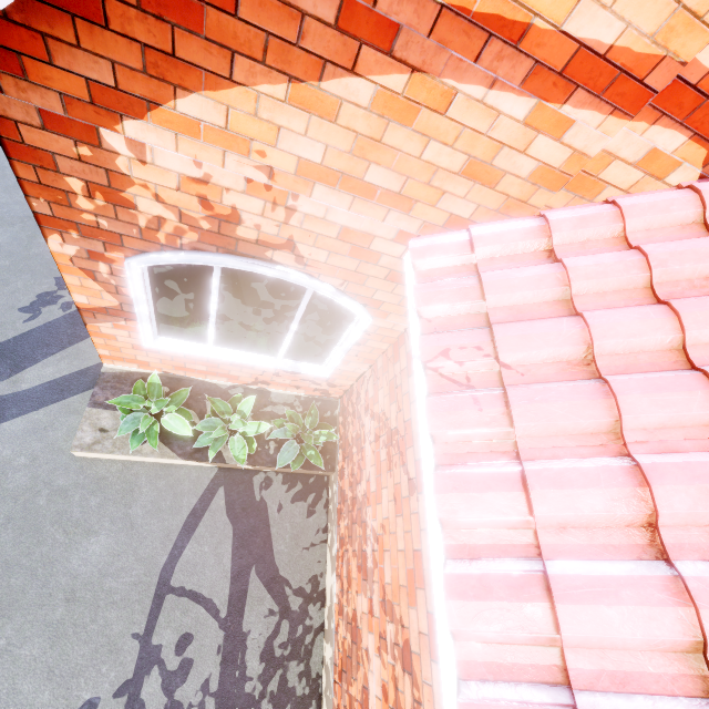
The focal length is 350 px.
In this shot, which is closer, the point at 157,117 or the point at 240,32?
the point at 240,32

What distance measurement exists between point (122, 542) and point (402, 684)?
3.03m

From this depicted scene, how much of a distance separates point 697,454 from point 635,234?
48.6 inches

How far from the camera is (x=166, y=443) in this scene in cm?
404

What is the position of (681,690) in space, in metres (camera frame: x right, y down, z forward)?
(1.08, 1.11, 1.17)

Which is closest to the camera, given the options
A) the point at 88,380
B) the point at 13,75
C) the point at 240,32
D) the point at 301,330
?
the point at 240,32

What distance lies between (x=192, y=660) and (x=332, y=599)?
1.46 metres

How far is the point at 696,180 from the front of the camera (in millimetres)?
2068

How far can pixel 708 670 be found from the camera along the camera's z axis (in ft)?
3.89

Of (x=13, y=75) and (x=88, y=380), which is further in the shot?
(x=88, y=380)

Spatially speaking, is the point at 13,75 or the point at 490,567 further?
the point at 13,75

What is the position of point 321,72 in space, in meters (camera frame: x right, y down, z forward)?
(-0.15, -1.28, 1.61)

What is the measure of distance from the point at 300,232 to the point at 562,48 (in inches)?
63.5

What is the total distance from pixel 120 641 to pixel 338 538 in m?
2.25

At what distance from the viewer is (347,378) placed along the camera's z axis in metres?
4.42

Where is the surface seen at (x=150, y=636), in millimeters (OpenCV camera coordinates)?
(-1992, 2748, 3455)

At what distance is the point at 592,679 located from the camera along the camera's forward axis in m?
1.23

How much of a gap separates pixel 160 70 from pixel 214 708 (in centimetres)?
503

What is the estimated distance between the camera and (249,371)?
4266 millimetres

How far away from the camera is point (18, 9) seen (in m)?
1.42

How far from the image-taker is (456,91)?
167 cm

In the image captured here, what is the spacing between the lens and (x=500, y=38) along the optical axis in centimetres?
150

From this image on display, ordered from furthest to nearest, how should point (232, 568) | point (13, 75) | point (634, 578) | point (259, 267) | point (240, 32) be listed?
1. point (232, 568)
2. point (259, 267)
3. point (13, 75)
4. point (240, 32)
5. point (634, 578)
